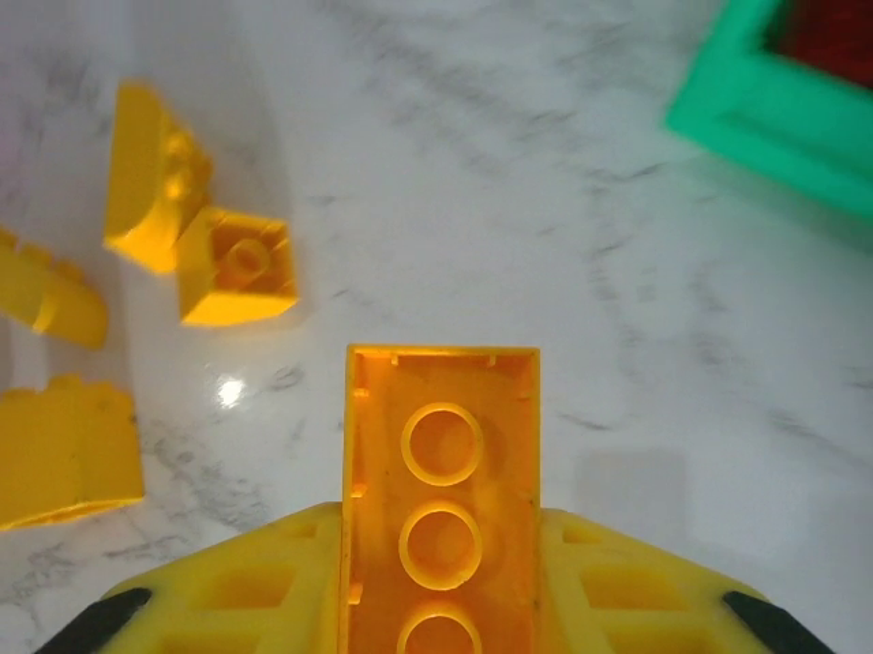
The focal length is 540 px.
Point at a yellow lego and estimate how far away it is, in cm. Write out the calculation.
Position in the image: (161, 170)
Endpoints: (151, 269), (166, 111)
Apparent size = √((166 - 151)² + (269 - 111)²) = 159 px
Actual size ≈ 5.7 cm
Distance = focal length · actual size / apparent size = 540 · 5.7 / 159 = 19.4 cm
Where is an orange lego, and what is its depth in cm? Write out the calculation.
Position in the image: (441, 477)
Endpoints: (344, 499), (537, 501)
Apparent size = √((537 - 344)² + (501 - 499)²) = 193 px
Actual size ≈ 3.0 cm
Distance = focal length · actual size / apparent size = 540 · 3.0 / 193 = 8.4 cm
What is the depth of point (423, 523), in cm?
8.5
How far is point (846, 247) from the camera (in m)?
0.19
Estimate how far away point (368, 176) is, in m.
0.21
